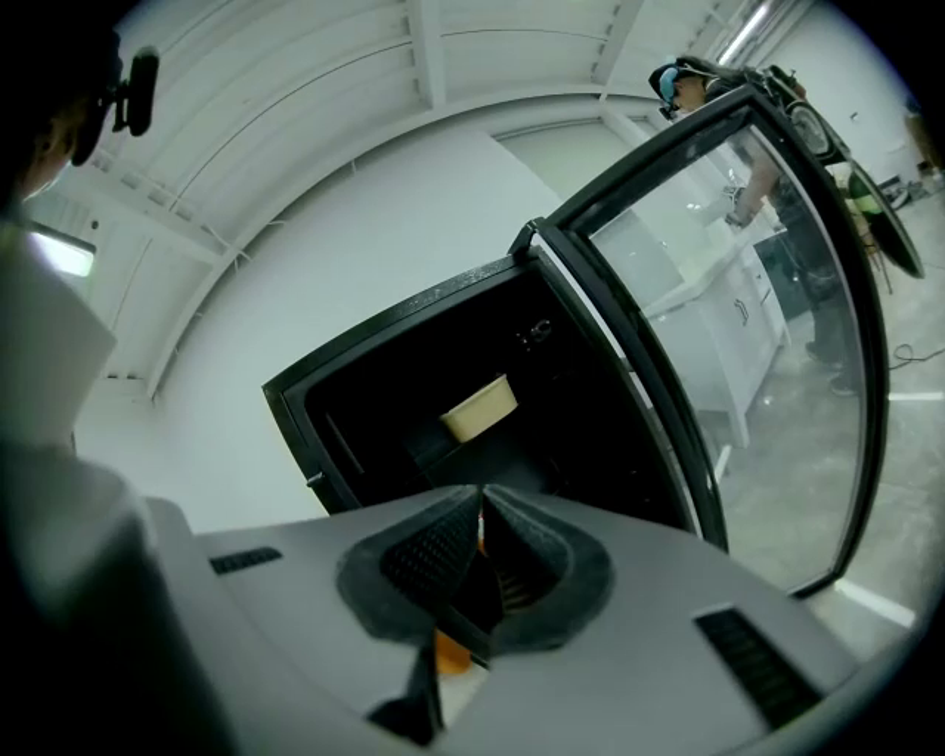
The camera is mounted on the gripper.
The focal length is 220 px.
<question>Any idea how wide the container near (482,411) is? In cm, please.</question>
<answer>The physical width of the container near (482,411) comes out to 4.7 centimetres.</answer>
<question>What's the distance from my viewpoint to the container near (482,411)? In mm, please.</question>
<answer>The depth of the container near (482,411) is 285 millimetres.</answer>
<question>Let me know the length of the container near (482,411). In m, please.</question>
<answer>The physical length of the container near (482,411) comes to roughly 0.098 metres.</answer>
